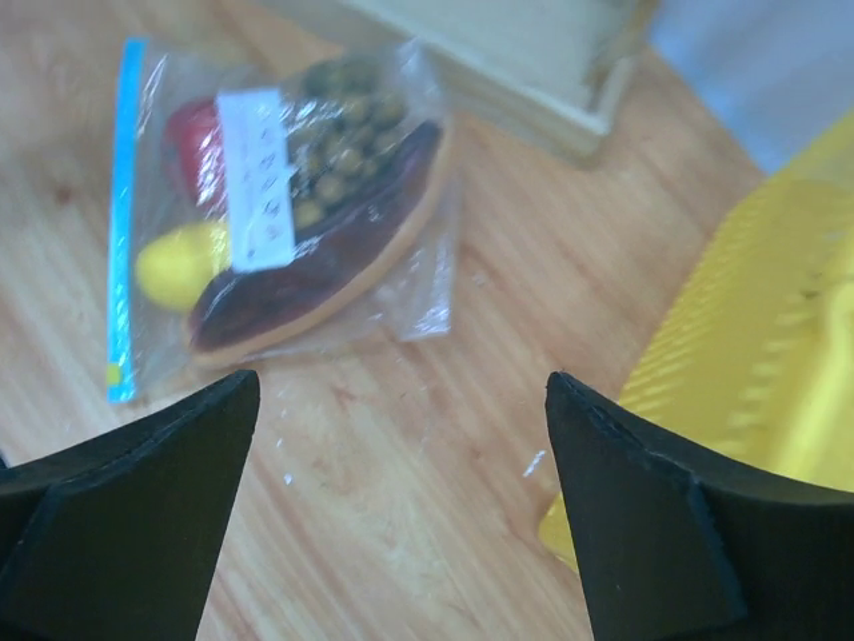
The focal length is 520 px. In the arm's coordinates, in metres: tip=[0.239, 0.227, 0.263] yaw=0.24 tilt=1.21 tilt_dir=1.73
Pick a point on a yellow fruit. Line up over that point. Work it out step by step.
Yellow fruit: at (182, 261)
Spot straight below the gripper: (339, 454)
Offset right in the picture: about -0.112 m
Offset up in the picture: about 0.114 m
Picture right, in the arm's axes = (cos(yaw), sin(yaw)) = (cos(0.24), sin(0.24)) = (0.971, 0.238)
Picture up, in the arm's axes = (-sin(yaw), cos(yaw)) = (-0.238, 0.971)
Move = offset right * picture right + offset up * picture up = -0.112 * (0.971, 0.238) + 0.114 * (-0.238, 0.971) = (-0.136, 0.084) m
Target = tip + move = (0.239, 0.227) + (-0.136, 0.084) = (0.103, 0.311) m
Distance to move = sqrt((-0.136)^2 + 0.084^2) = 0.160 m
Lined up to begin with (within 0.02 m)? 0.160 >= 0.02, so no
